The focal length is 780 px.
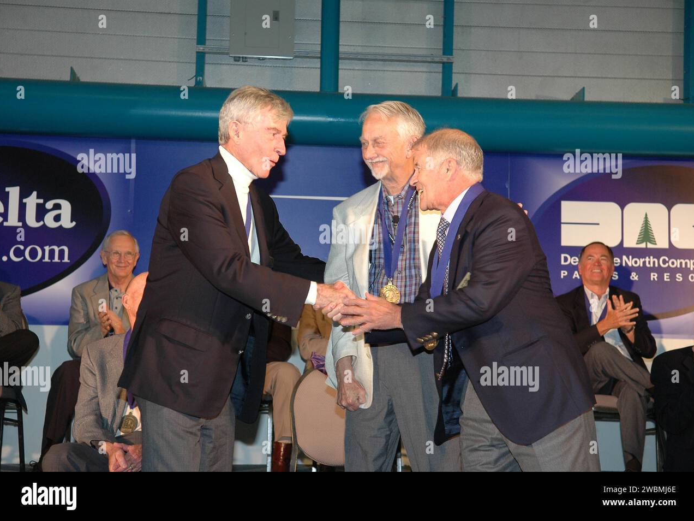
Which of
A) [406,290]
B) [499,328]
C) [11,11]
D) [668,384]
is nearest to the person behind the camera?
[499,328]

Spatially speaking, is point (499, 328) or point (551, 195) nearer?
point (499, 328)

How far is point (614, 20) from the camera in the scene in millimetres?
7932

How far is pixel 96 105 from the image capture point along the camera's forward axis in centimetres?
625

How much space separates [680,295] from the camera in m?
6.95

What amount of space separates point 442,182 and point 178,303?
114 cm

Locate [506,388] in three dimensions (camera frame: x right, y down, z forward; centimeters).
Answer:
(57, 46, 278)

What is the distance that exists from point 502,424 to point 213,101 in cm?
430

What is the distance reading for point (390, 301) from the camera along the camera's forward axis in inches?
139

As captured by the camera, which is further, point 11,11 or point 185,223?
point 11,11

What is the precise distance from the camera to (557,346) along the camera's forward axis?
2.81 meters

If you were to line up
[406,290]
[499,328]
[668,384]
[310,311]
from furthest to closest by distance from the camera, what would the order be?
[310,311] → [668,384] → [406,290] → [499,328]

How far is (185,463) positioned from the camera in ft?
9.55

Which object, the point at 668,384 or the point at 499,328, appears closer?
the point at 499,328

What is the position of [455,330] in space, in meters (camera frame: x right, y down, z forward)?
(0.41, 0.26, 2.94)

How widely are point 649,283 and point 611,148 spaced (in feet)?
4.29

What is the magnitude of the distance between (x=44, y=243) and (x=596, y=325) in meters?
4.63

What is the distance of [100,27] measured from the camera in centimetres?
764

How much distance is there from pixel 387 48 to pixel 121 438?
5151 mm

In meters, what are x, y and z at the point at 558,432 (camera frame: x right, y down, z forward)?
(0.75, 0.61, 2.76)

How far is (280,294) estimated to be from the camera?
3.11 meters

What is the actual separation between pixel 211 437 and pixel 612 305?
4.45 meters

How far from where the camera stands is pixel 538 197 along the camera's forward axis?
7.00 metres
